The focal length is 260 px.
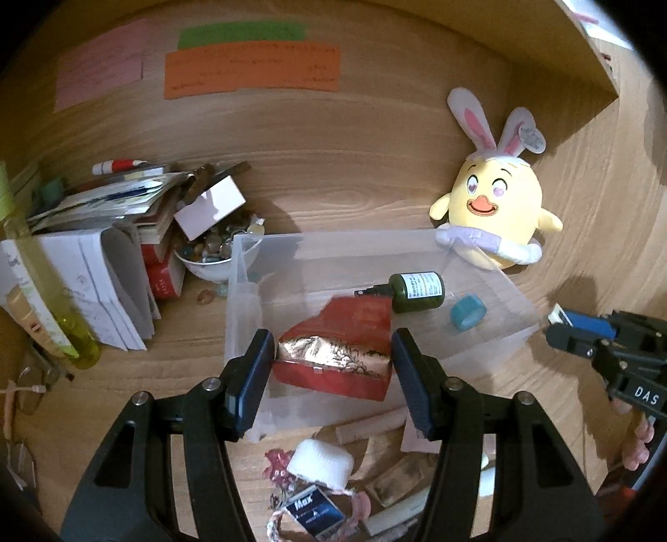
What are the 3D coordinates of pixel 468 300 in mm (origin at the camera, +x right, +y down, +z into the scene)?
(144, 33, 244)

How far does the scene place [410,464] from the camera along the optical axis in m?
0.139

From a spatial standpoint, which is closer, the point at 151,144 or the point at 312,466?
the point at 312,466

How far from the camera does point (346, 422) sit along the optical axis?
172mm

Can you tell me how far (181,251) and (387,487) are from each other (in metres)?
0.282

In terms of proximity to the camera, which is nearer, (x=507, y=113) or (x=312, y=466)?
(x=312, y=466)

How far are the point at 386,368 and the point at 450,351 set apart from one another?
0.167 meters

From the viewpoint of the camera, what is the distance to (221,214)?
23.8cm

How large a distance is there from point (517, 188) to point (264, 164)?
0.335 metres

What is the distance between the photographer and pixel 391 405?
0.176 meters

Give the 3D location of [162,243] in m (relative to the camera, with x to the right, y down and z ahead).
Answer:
(-0.172, -0.027, 0.217)

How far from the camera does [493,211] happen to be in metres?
0.288

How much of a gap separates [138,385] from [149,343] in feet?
0.162

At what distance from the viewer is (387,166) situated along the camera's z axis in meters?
0.345

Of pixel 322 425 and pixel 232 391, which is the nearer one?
pixel 232 391

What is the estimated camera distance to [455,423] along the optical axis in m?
0.056

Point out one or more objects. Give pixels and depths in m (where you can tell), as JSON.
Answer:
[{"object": "yellow plush chick", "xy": [496, 217], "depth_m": 0.286}, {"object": "blue tape ring", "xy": [468, 312]}, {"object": "yellow-green bottle", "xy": [63, 325]}, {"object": "clear plastic bin", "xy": [246, 292]}, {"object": "dark green dropper bottle", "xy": [417, 292], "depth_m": 0.246}]

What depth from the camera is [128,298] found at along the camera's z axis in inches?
6.63
